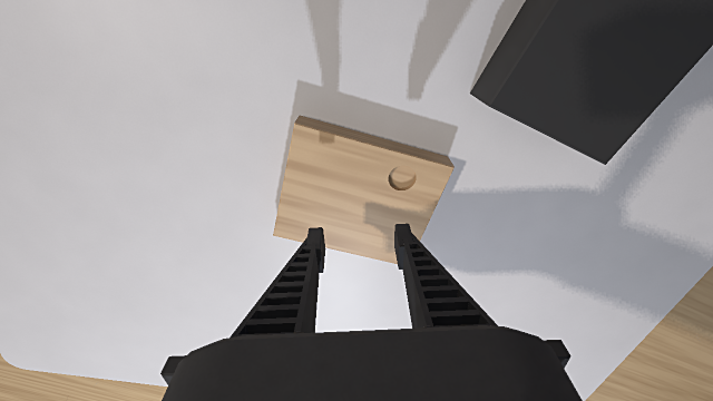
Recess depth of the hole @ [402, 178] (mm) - 3mm
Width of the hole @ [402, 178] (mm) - 15mm
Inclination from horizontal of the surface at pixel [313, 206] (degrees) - 0 deg
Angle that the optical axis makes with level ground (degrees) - 61 deg
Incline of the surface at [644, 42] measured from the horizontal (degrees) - 0 deg
